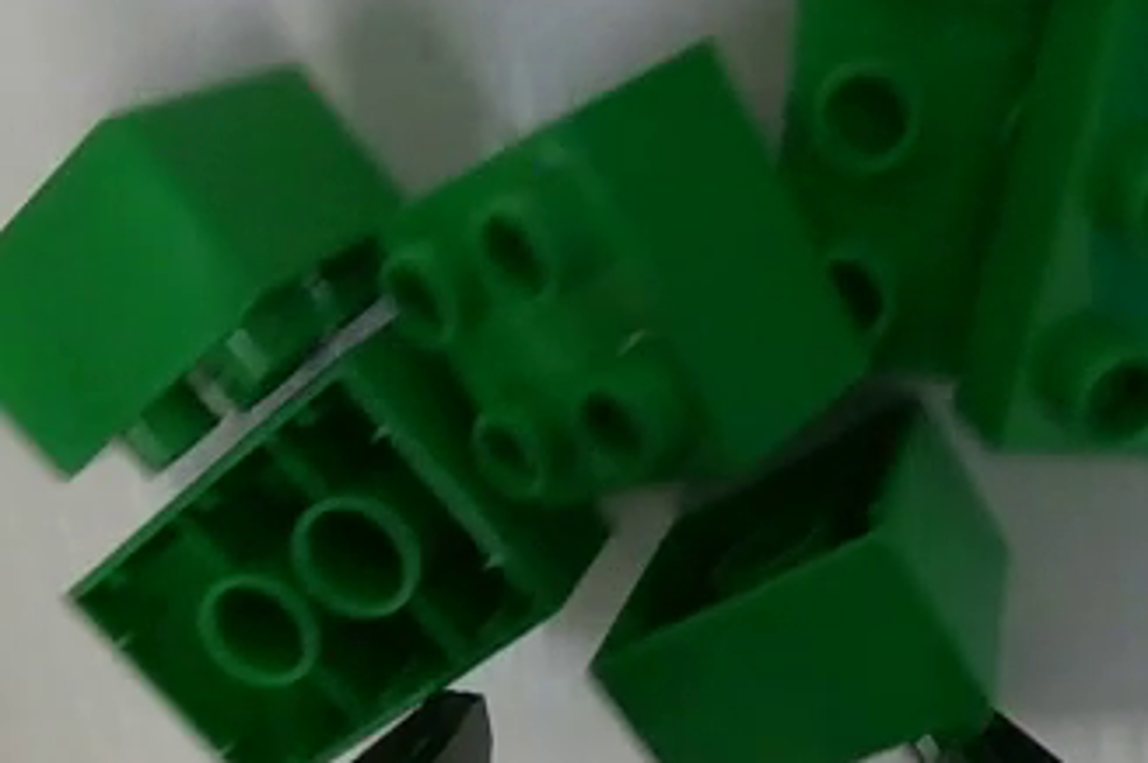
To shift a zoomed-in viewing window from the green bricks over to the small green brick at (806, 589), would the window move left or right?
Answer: left
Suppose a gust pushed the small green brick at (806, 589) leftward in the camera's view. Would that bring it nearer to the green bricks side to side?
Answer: no
